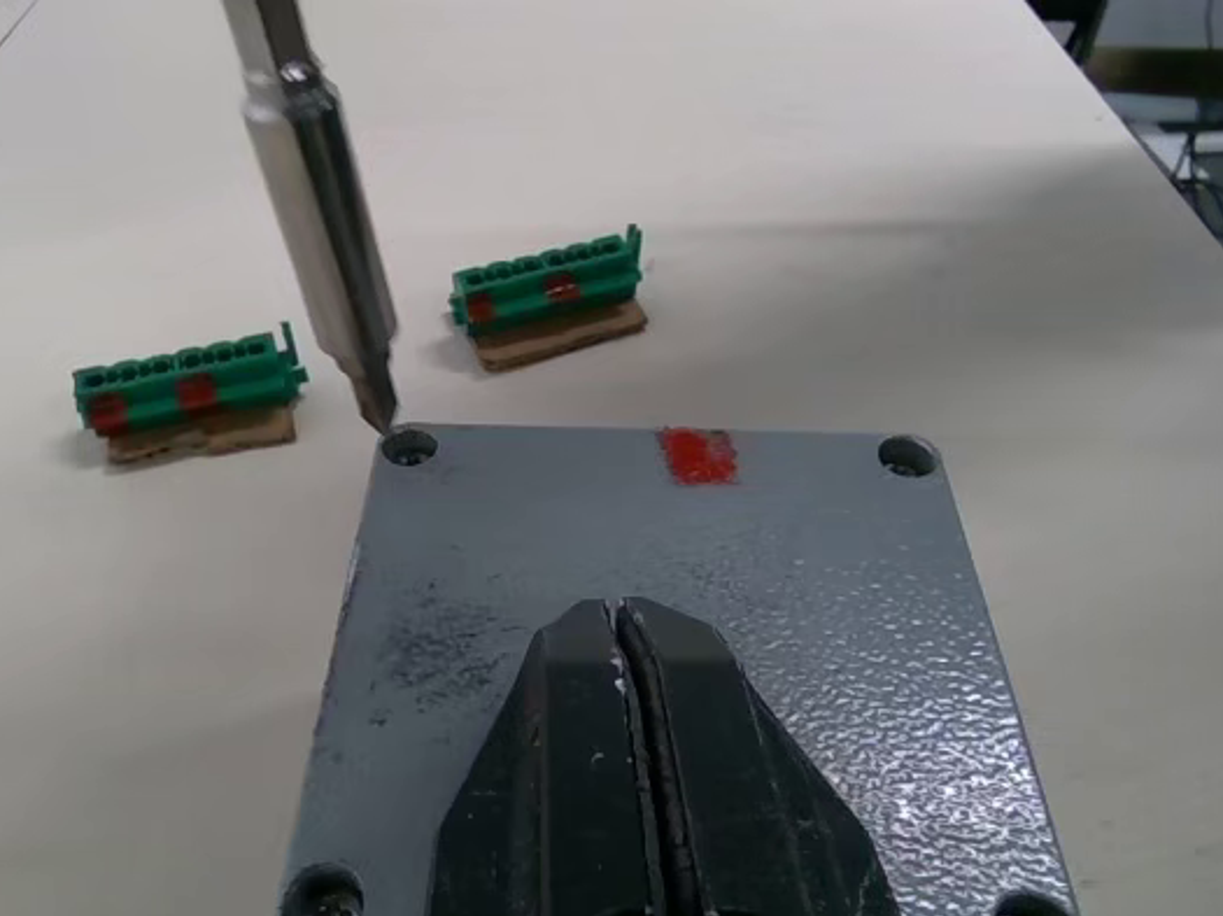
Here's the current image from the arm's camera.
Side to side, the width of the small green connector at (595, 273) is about 0.015 m.
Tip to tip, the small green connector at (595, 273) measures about 0.048 m.
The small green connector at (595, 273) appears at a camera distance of 0.219 m.
